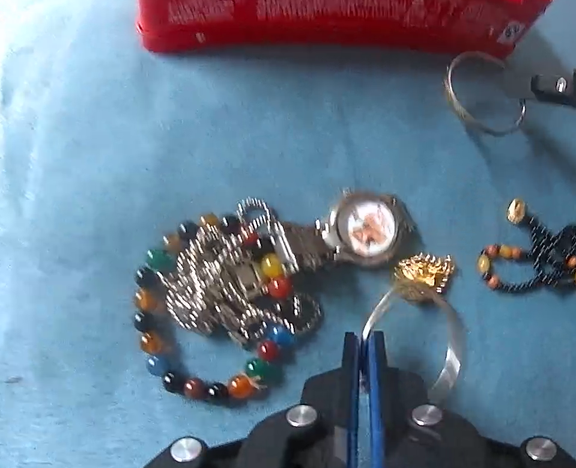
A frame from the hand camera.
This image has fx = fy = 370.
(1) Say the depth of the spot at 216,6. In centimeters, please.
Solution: 15.0 cm
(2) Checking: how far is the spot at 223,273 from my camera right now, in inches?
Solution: 4.9 in
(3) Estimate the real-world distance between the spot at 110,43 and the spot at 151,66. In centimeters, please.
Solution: 3.7 cm
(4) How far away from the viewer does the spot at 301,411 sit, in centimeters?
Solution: 7.6 cm
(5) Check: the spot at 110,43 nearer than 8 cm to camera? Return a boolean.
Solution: false
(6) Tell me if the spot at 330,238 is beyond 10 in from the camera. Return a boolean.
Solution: false
